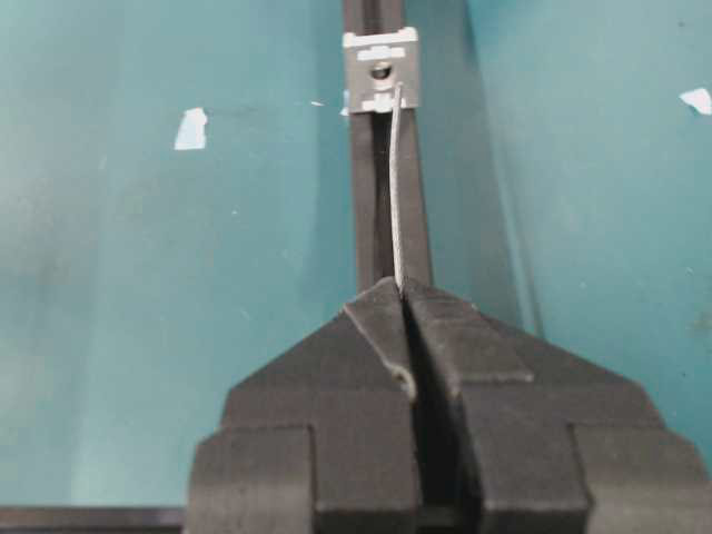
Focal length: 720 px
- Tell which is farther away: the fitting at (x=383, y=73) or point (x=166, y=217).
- Point (x=166, y=217).
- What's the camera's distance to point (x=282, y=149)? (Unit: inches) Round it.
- 10 inches.
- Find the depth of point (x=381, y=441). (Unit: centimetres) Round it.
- 8 centimetres.
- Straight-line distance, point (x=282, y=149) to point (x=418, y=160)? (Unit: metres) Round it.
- 0.07 metres.
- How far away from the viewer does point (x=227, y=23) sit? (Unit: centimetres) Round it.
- 29 centimetres.
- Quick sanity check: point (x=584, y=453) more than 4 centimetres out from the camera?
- Yep.
